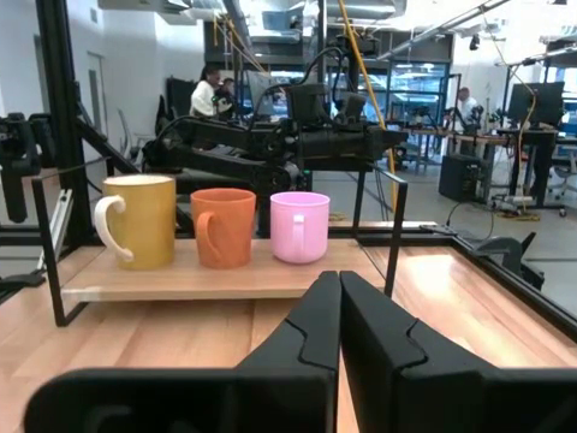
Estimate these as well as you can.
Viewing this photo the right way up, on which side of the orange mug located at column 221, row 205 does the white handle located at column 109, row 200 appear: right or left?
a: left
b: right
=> a
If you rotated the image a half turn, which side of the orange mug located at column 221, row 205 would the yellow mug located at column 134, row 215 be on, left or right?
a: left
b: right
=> b
